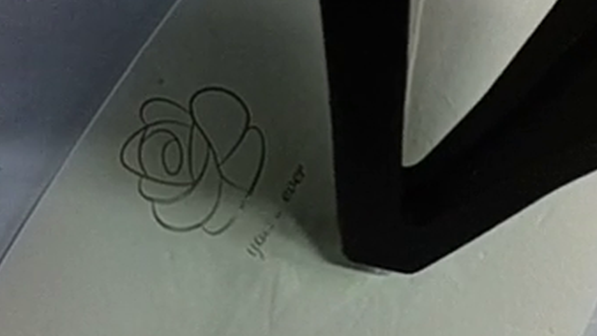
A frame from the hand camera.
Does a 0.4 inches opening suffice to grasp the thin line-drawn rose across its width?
No
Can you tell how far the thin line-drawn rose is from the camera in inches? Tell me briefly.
It's roughly 4.1 inches from the lens.
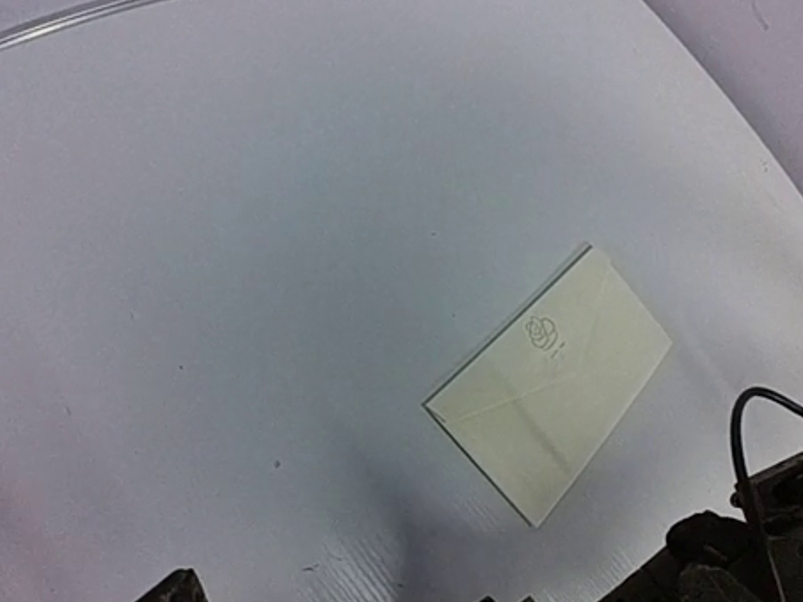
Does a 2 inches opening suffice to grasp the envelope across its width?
No
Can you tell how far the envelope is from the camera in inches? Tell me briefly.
It's roughly 16.4 inches from the lens.
